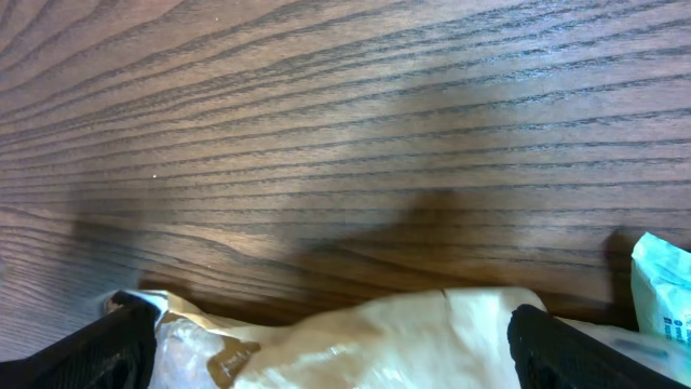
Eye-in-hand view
how much to move the arm left or right and up or down so it lines up with the teal packet seen at (661, 269)
Tell me briefly.
Shift it 93 mm to the right and 9 mm up.
From the camera, how far is the teal packet seen at (661, 269)? Tell me briefly.
The teal packet seen at (661, 269) sits about 101 mm away.
